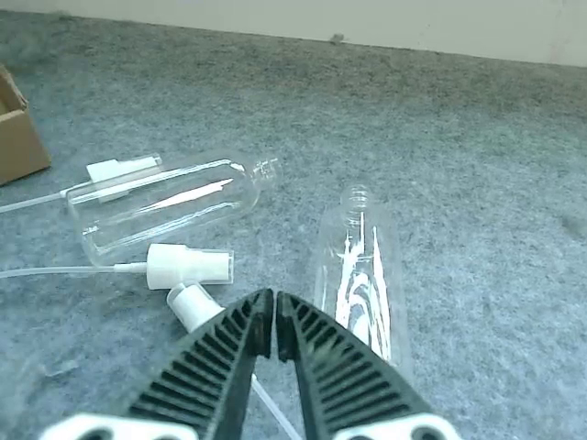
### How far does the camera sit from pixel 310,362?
Roughly 96 mm

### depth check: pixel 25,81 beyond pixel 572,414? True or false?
True

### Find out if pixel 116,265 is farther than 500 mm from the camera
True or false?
False

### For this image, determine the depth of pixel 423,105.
Roughly 339 mm

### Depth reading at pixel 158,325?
Roughly 199 mm

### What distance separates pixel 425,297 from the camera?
Roughly 220 mm

